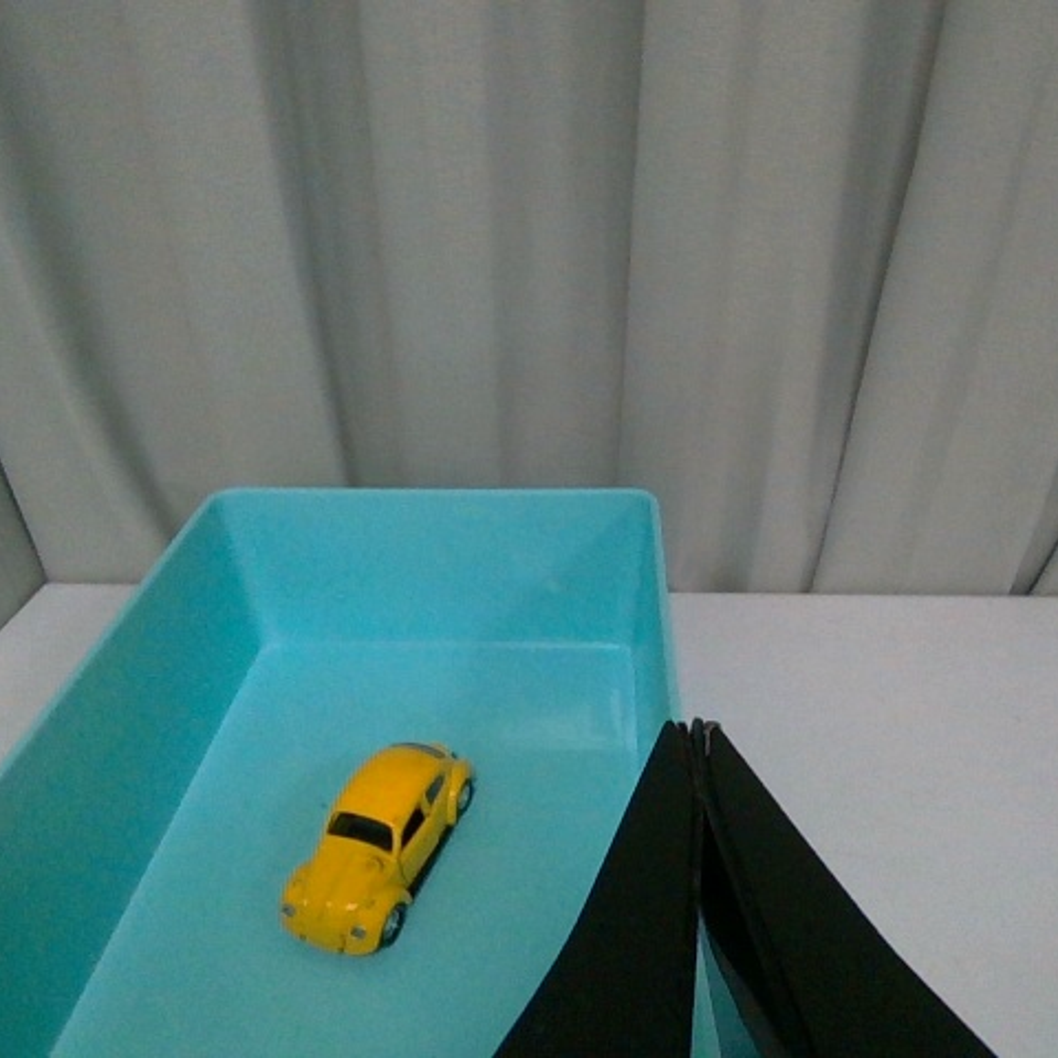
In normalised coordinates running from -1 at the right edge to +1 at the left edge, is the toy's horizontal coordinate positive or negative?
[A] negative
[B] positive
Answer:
[B] positive
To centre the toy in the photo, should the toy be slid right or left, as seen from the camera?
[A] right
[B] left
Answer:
[A] right
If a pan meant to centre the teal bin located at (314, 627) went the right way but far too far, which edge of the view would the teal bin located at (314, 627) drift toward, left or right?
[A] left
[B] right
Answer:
[B] right
